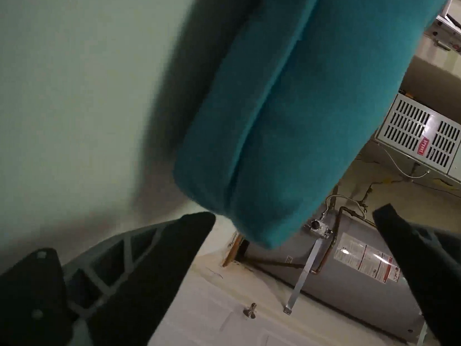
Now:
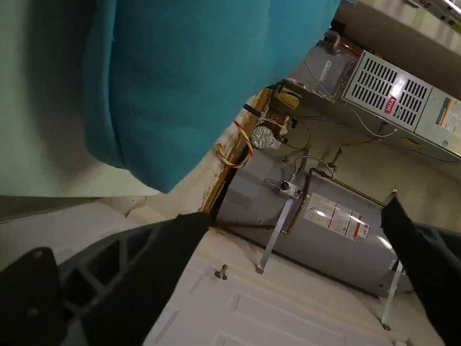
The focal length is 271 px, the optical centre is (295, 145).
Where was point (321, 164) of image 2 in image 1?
[351, 202]
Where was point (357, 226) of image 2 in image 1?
[388, 269]
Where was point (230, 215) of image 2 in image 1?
[259, 251]
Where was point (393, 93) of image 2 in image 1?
[426, 134]
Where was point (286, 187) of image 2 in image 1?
[316, 226]
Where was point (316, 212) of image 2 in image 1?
[346, 252]
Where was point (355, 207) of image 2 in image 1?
[386, 248]
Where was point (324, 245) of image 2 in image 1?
[353, 286]
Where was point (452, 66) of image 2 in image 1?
out of view
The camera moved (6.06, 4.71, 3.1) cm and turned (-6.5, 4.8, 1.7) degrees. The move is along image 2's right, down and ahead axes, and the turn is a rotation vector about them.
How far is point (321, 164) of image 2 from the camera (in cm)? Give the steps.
Match in image 1: (351, 202)
Lens distortion: small
Without the rotation = (351, 202) rotated by (6.5, -4.8, -1.7) degrees = (328, 169)
Parallax in x = 328 - 321 = 7 px, too small to triangulate
Depth: about 217.7 cm
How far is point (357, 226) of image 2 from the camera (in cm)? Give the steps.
Match in image 1: (388, 269)
Lens distortion: too large to triangulate
Depth: about 178.2 cm
